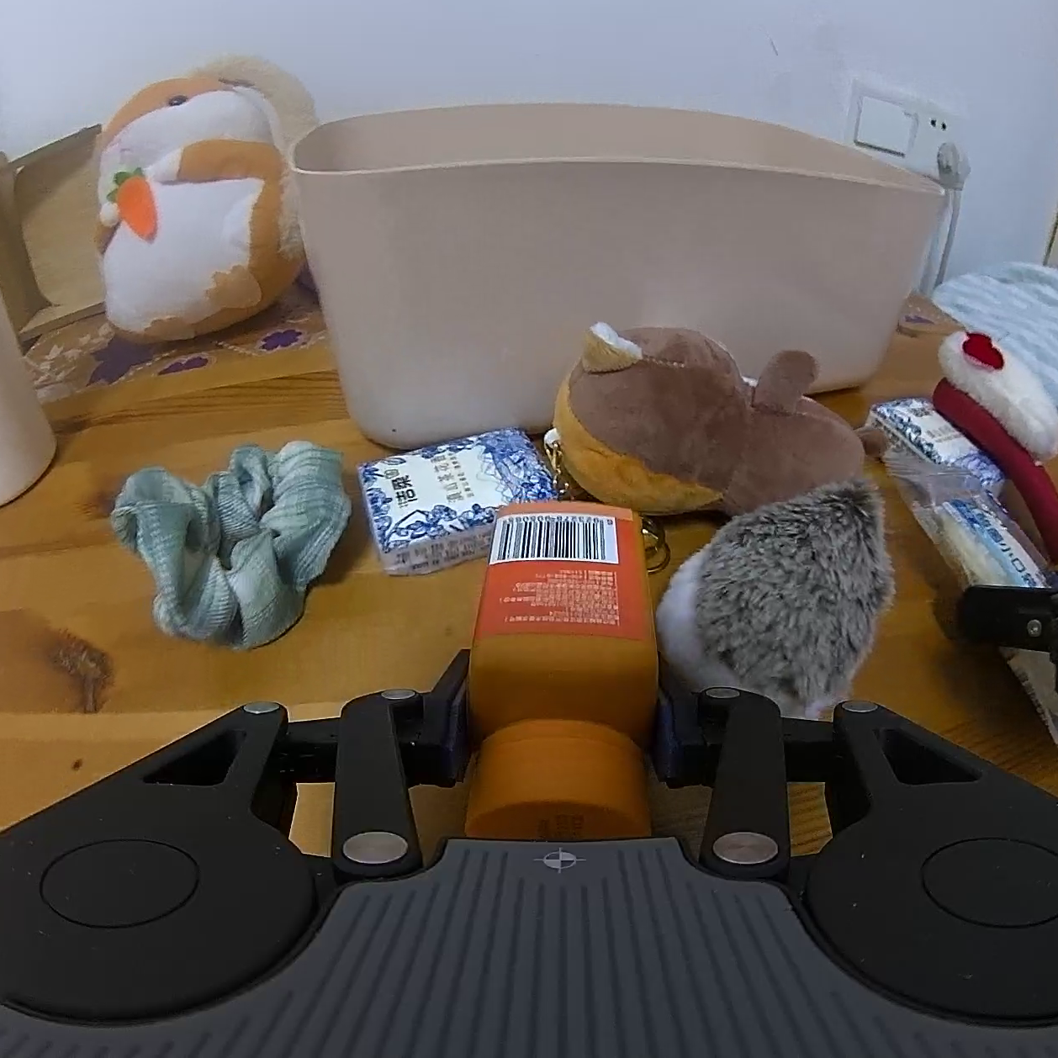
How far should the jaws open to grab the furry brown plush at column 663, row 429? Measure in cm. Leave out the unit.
5.2
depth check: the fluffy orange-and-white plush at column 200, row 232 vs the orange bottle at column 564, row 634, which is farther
fluffy orange-and-white plush
